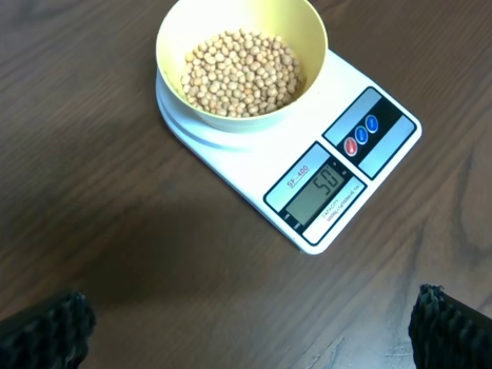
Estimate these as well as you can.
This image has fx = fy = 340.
The bowl at column 310, row 31 is positioned to the gripper's right.
Ignoring sideways offset, the bowl at column 310, row 31 is ahead of the fingertips along the tool axis by 20.8 centimetres.
For pointing at the bowl at column 310, row 31, the required shift in the wrist image is up.
The gap from the gripper tips to the scale at column 262, row 168 is around 18.2 centimetres.
